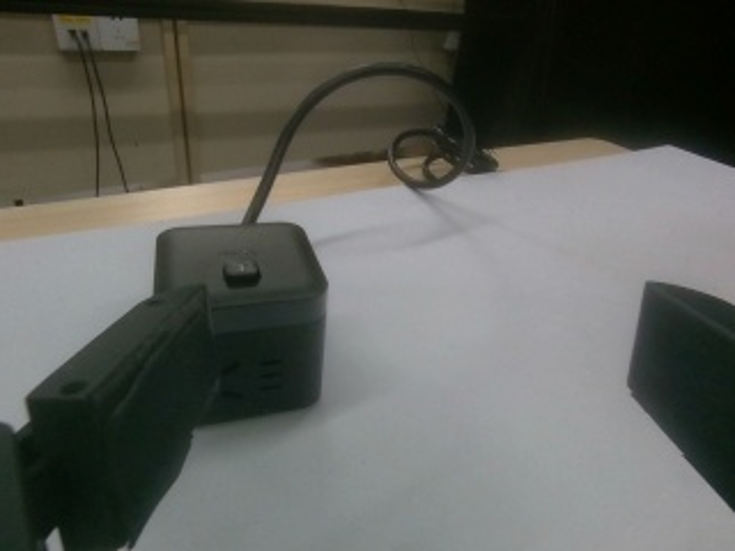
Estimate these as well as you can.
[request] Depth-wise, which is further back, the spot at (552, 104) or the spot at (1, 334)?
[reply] That's the spot at (552, 104).
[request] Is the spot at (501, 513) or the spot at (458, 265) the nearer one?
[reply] It's the spot at (501, 513).
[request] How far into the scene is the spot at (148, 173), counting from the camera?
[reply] Somewhere near 1.385 m.
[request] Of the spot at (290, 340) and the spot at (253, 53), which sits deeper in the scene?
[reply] Probably the spot at (253, 53).
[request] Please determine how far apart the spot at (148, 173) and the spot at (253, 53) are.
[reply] Looks like 0.447 m.
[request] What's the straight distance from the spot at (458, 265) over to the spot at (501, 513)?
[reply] It comes to 0.170 m.
